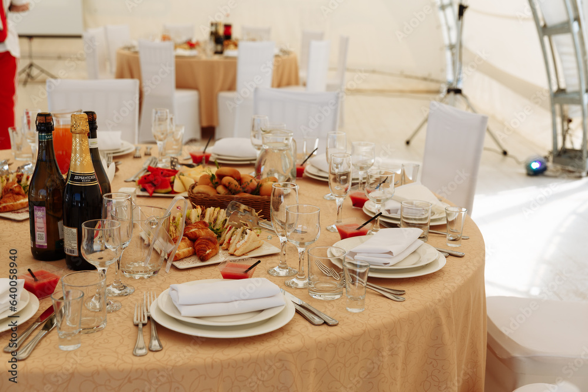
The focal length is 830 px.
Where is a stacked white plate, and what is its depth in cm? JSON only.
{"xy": [220, 321], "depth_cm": 150.5}
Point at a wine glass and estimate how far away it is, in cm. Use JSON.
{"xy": [124, 218], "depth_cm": 164.0}
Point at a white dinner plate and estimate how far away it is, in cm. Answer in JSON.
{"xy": [226, 330], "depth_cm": 150.4}
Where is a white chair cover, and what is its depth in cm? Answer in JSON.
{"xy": [453, 153], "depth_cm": 283.9}
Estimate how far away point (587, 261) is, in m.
3.69
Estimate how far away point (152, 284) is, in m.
1.70
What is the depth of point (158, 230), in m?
1.67
